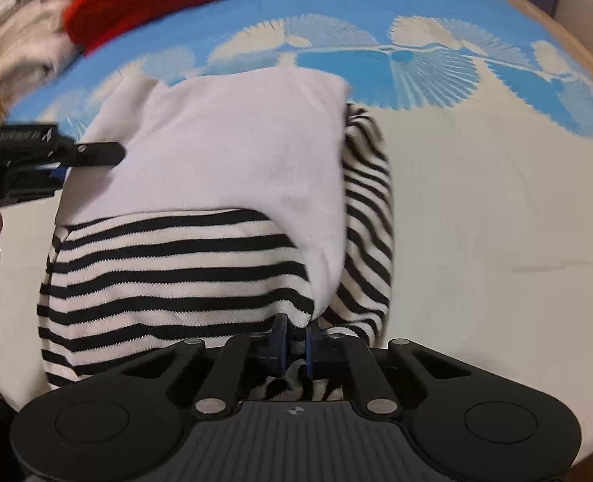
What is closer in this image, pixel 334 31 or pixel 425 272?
pixel 425 272

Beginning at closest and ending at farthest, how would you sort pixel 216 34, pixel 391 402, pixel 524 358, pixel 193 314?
pixel 391 402, pixel 193 314, pixel 524 358, pixel 216 34

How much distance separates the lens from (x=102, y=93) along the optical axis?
455 mm

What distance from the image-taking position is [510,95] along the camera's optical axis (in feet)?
0.915

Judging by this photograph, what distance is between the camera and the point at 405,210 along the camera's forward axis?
0.740 ft

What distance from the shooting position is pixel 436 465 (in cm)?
3.5

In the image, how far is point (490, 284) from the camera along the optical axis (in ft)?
0.612

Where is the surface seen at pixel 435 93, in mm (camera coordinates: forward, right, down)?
(289, 165, -178)

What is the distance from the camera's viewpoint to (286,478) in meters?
0.035

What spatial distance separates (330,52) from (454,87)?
18.0 cm

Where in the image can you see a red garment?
(117, 20)

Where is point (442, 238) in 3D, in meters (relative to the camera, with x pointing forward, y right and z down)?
(0.210, 0.115, -0.003)

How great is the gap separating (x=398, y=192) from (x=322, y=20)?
40.8cm

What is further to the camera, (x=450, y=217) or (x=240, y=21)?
(x=240, y=21)

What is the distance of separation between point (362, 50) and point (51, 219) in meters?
0.493

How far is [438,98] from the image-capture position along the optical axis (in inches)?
11.19

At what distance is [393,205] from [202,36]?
54.5cm

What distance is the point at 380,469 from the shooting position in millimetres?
37
